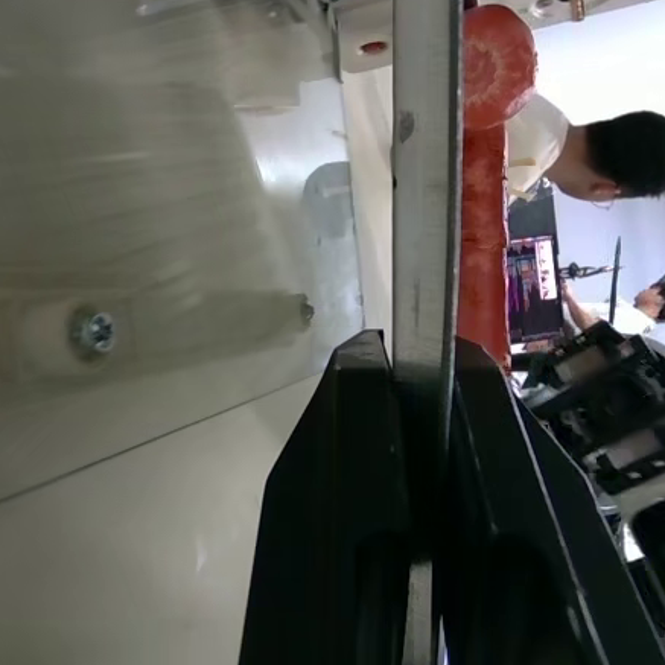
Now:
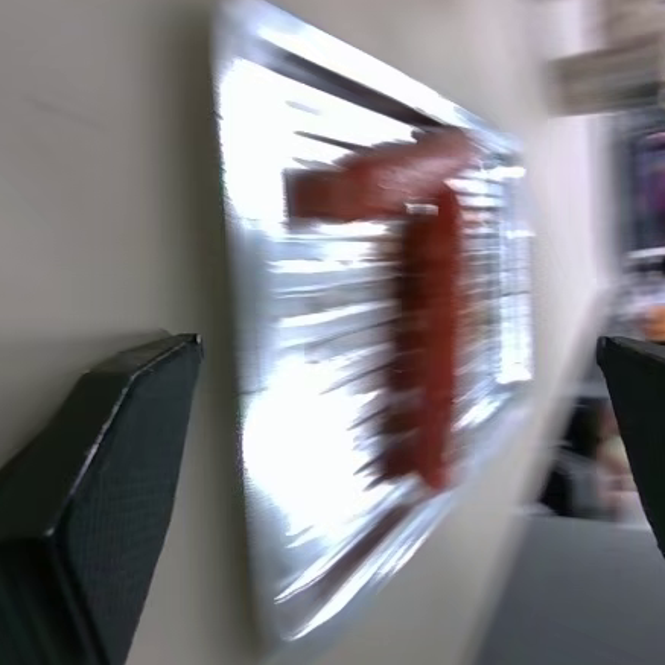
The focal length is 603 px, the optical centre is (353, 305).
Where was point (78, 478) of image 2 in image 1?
on the gripper
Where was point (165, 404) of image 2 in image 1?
on the gripper
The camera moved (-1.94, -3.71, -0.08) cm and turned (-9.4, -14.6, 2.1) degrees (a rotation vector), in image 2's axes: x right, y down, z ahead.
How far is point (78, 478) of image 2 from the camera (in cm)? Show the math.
Same point in image 1: it moves with the camera, so can't triangulate
Depth ≈ 6.0 cm
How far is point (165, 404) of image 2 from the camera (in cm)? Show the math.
Same point in image 1: it moves with the camera, so can't triangulate
Depth ≈ 8.3 cm
